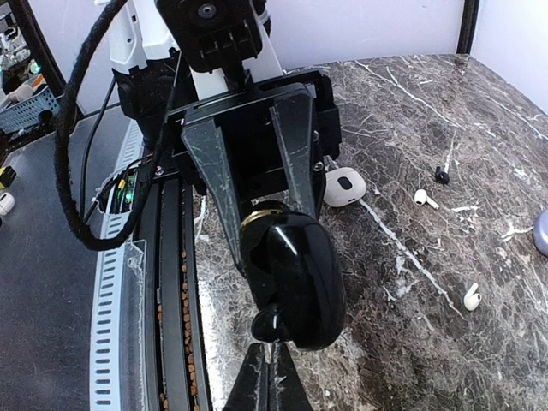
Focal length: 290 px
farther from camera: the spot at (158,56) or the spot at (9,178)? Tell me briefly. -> The spot at (9,178) is deeper.
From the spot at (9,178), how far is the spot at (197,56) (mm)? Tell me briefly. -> My estimate is 623 millimeters.
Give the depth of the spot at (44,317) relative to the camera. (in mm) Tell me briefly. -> It's about 269 millimeters away.
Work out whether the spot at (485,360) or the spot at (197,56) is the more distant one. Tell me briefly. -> The spot at (485,360) is deeper.
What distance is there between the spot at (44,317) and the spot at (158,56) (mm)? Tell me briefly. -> Roughly 325 millimeters.
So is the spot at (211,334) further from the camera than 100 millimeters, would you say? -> yes
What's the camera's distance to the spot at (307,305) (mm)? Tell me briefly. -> That's 87 millimeters.
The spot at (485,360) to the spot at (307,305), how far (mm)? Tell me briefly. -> Roughly 240 millimeters in a straight line.
